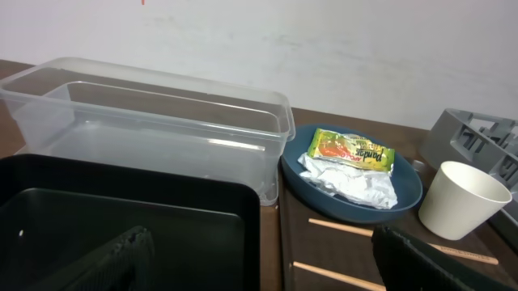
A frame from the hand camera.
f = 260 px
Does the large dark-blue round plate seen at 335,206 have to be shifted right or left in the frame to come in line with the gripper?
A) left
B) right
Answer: A)
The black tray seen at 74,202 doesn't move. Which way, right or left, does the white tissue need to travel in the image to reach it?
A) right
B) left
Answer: B)
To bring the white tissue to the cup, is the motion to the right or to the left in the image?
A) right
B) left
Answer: A)
